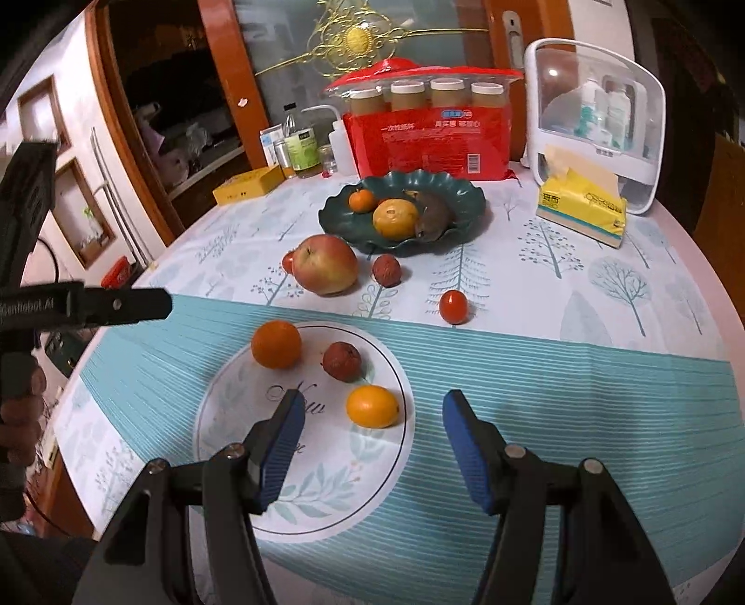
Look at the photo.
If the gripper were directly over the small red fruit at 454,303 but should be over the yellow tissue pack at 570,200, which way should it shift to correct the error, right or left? Right.
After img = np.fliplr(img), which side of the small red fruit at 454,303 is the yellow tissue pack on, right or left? Left.
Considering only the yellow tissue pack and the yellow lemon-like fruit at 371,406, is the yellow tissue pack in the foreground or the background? The background.
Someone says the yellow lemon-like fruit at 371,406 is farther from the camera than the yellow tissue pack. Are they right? No.
